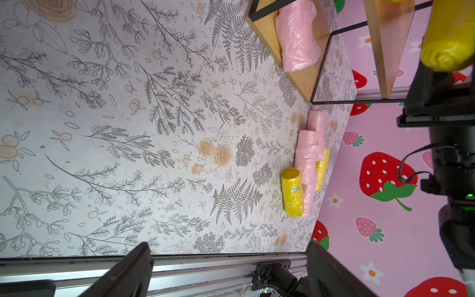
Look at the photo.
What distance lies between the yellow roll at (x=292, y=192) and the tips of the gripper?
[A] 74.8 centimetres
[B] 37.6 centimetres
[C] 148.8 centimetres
B

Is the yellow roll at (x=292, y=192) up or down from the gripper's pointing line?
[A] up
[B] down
B

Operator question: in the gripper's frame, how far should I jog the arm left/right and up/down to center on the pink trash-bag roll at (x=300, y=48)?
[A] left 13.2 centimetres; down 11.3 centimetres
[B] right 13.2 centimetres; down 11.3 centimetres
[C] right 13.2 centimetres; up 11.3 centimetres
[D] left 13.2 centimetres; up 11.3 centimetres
C

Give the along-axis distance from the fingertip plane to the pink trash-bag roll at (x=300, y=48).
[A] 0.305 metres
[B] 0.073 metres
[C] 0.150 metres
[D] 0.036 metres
A

